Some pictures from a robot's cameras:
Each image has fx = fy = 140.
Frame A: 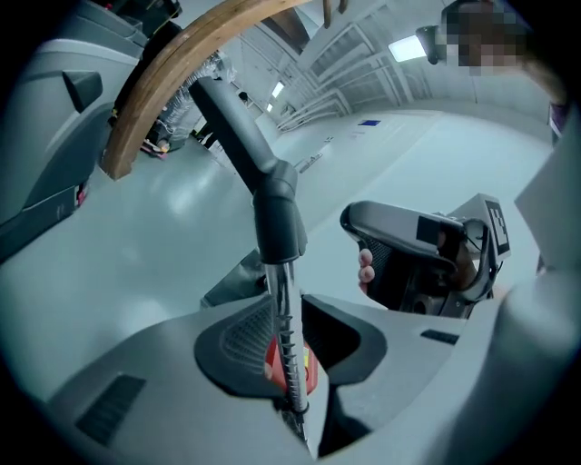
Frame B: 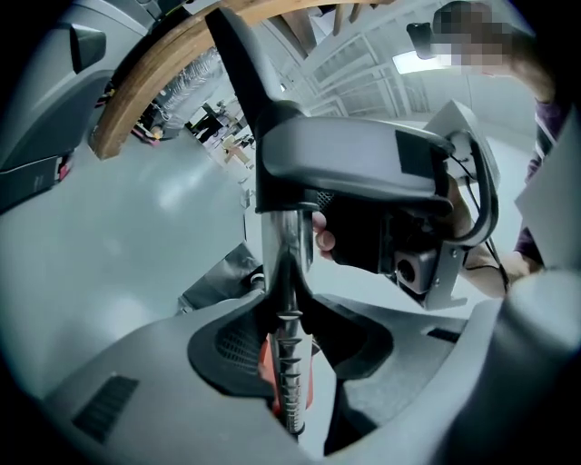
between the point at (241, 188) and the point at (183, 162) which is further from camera The point at (241, 188) is further away.
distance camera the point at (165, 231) About 589mm from the camera.
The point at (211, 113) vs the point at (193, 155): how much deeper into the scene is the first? The point at (211, 113) sits 520mm further back.
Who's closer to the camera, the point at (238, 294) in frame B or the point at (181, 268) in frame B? It looks like the point at (238, 294) in frame B is nearer.
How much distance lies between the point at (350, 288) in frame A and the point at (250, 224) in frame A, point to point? The distance is about 1270mm.
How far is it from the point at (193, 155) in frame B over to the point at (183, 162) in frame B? ~438mm
